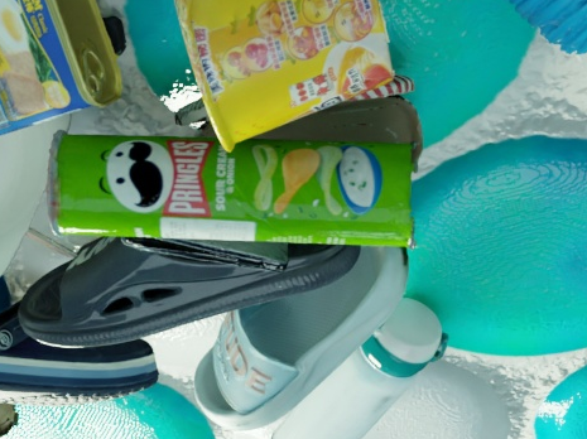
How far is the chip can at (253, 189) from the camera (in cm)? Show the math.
Opposite edges: (49, 185), (410, 194)
Physical span across the line of sight ≈ 23.6 cm
Span in pixels = √((410 − 49)² + (194 − 185)²) = 361 px
Focal length ≈ 1160 px
Distance from the camera = focal length × physical span ÷ span in pixels = 1160 × 23.6 ÷ 361 = 75.8 cm
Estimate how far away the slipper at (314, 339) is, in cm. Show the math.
Opposite edges: (217, 423), (403, 248)
Physical span across the line of sight ≈ 20.5 cm
Span in pixels = √((403 − 217)² + (423 − 248)²) = 255 px
Distance from the camera = focal length × physical span ÷ span in pixels = 1160 × 20.5 ÷ 255 = 93.3 cm
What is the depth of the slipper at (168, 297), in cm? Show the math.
Opposite edges: (17, 317), (360, 247)
Physical span across the line of sight ≈ 26.5 cm
Span in pixels = √((360 − 17)² + (317 − 247)²) = 350 px
Distance from the camera = focal length × physical span ÷ span in pixels = 1160 × 26.5 ÷ 350 = 87.8 cm
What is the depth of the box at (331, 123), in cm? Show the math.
Opposite edges: (173, 113), (422, 148)
Physical span across the line of sight ≈ 17.0 cm
Span in pixels = √((422 − 173)² + (148 − 113)²) = 251 px
Distance from the camera = focal length × physical span ÷ span in pixels = 1160 × 17.0 ÷ 251 = 78.6 cm
